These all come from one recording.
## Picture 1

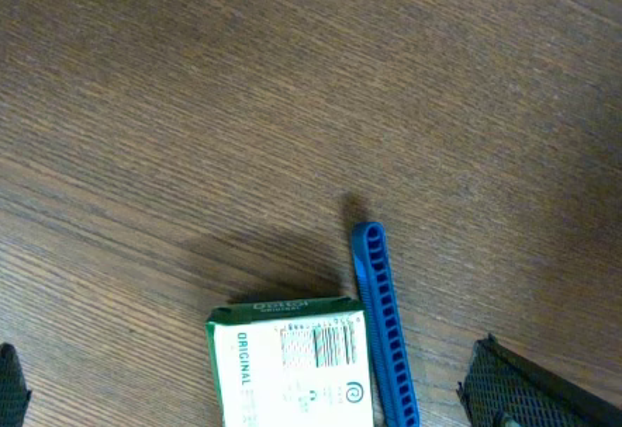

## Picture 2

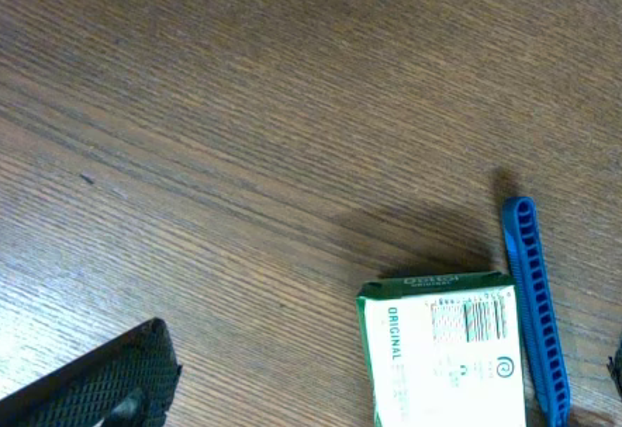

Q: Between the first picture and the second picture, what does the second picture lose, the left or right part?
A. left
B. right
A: B. right
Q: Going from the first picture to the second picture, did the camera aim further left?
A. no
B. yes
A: B. yes
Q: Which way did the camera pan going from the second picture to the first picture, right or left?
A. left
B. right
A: B. right
